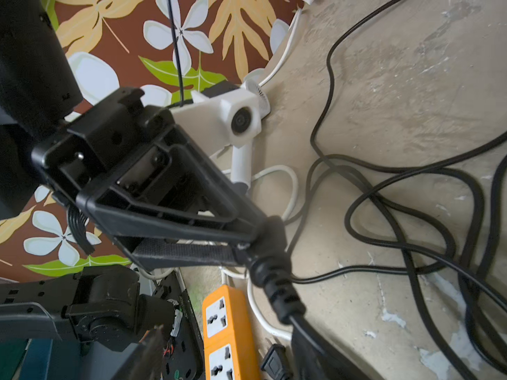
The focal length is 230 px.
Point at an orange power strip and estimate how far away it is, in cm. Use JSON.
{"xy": [231, 365], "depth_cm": 23.3}
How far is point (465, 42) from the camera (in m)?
0.223
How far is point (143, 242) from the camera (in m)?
0.142
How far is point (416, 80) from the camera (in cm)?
24.4
